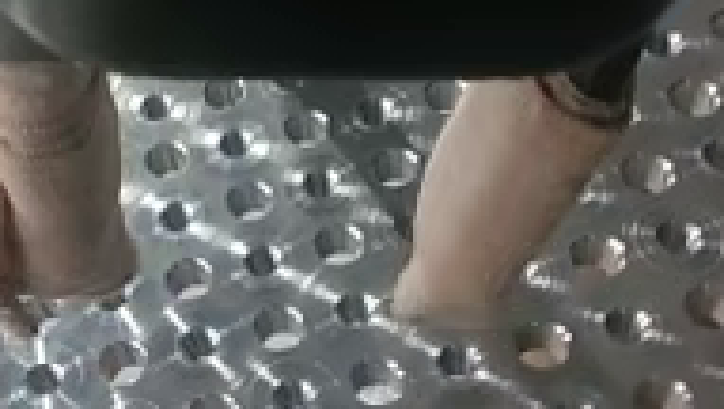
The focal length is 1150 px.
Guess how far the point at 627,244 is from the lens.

The depth is 8.2 inches.

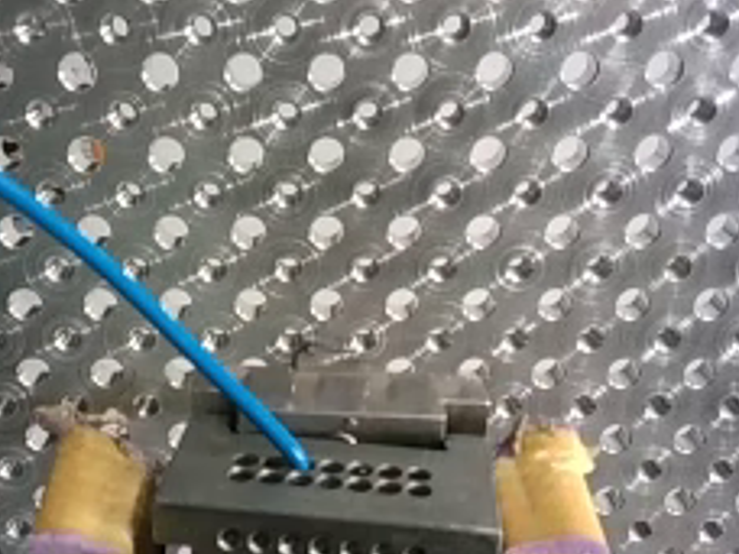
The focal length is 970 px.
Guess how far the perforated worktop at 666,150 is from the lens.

The depth is 10.0 inches.

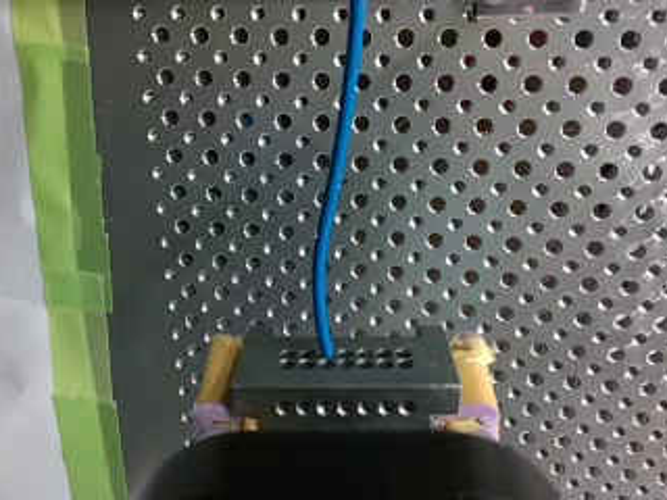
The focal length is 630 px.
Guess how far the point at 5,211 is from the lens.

The depth is 13.8 inches.

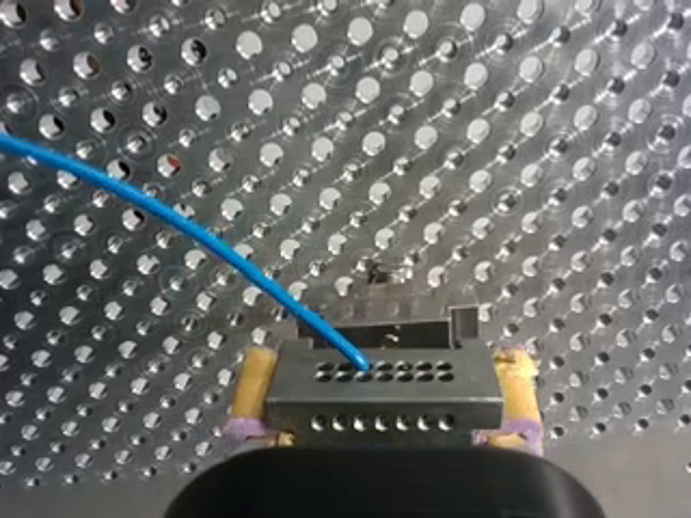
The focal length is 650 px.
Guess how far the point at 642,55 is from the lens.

The depth is 9.4 inches.

